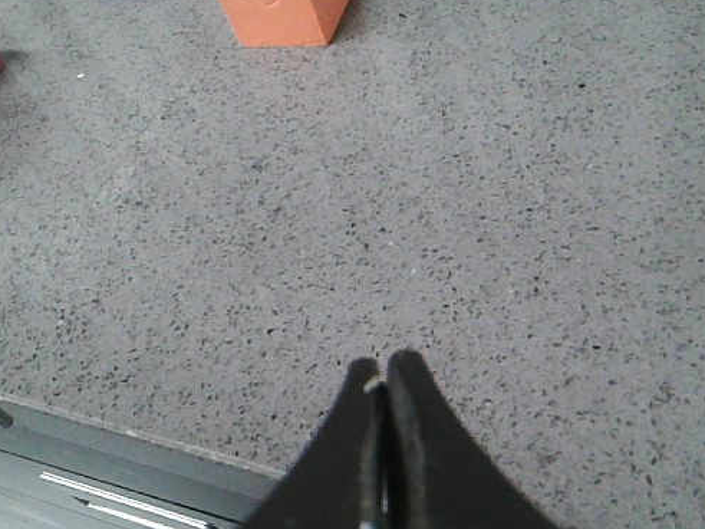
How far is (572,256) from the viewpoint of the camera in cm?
28.5

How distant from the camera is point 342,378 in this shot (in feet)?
0.919

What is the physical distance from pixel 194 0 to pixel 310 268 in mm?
265

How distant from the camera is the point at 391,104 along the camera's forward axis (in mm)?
370

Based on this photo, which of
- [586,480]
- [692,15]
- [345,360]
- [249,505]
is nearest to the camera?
[586,480]

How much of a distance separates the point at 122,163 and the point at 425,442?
0.349 metres

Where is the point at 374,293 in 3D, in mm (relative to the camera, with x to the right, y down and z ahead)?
(9, 12, 300)

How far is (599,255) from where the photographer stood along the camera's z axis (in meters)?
0.282

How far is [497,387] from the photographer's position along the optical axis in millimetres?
261

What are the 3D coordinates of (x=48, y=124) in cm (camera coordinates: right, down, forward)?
(-18.5, -8.6, 43.8)

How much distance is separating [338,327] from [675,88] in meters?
0.194

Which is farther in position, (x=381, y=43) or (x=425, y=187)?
(x=381, y=43)

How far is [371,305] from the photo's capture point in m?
0.297

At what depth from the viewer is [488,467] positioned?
8.1 cm

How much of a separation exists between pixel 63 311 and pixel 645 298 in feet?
0.843

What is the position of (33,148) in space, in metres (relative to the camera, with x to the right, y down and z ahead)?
(-0.188, -0.069, 0.426)

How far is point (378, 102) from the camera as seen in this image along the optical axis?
1.223 ft

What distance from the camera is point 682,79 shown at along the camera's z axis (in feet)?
1.069

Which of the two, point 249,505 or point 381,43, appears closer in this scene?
point 249,505

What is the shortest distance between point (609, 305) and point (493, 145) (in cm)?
10.1

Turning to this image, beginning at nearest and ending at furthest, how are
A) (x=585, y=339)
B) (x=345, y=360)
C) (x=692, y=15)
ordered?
(x=585, y=339) → (x=345, y=360) → (x=692, y=15)

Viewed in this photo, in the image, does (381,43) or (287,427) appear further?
(381,43)

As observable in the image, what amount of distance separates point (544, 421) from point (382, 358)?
2.60 inches
